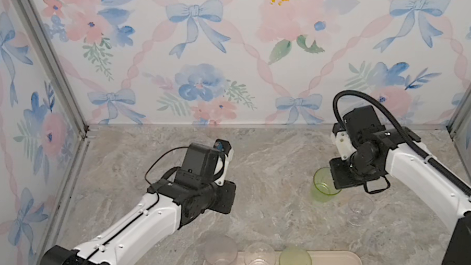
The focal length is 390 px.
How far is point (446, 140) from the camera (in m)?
1.223
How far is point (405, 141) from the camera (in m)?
0.661
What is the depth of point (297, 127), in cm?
127.9
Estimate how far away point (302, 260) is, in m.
0.874
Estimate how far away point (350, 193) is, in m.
1.092
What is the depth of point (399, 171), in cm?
65.5
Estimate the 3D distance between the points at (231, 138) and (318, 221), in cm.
38.7
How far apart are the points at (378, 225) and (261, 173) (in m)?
0.348
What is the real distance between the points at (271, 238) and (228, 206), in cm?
23.2
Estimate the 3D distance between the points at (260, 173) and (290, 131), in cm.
19.6
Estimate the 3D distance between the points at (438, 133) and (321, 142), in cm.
38.2
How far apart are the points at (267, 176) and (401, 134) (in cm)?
50.9
